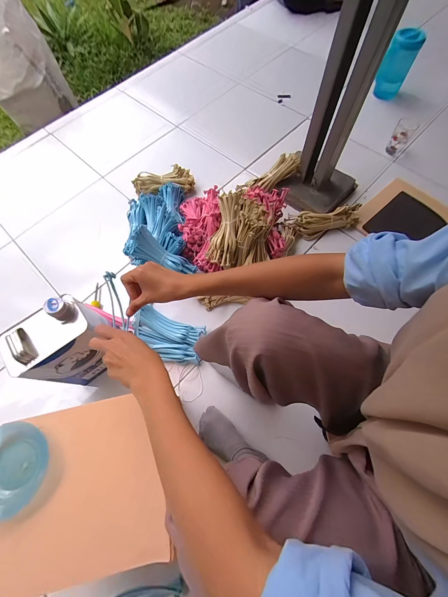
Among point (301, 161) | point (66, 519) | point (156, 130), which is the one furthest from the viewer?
point (156, 130)

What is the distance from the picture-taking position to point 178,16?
1.883 metres

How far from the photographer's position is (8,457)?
422mm

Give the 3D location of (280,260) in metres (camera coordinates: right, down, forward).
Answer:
(0.079, -0.053, 0.357)

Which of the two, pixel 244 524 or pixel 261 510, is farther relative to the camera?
pixel 261 510

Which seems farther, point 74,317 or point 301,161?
point 301,161

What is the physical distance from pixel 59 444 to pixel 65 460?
2.9cm

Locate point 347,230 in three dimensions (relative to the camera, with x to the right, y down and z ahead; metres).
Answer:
(0.396, -0.217, 0.822)

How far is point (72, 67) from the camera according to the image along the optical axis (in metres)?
1.520

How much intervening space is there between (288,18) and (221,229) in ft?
4.287

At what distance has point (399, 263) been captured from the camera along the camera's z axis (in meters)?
0.257

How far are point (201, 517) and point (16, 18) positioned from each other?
1755 millimetres

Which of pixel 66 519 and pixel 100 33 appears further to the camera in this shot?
pixel 100 33

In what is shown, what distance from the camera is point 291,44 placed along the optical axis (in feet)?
3.909

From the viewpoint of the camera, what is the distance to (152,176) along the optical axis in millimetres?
899

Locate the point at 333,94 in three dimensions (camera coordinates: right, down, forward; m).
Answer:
(0.273, -0.510, 0.644)

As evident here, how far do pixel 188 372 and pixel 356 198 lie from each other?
30.92 inches

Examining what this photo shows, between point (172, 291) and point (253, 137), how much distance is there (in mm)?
1266

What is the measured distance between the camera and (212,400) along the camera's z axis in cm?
66.9

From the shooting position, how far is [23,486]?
0.402 metres

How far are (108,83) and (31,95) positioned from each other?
0.534m

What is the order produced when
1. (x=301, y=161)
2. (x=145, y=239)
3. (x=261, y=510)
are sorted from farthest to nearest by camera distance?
1. (x=301, y=161)
2. (x=145, y=239)
3. (x=261, y=510)

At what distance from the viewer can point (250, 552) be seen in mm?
187
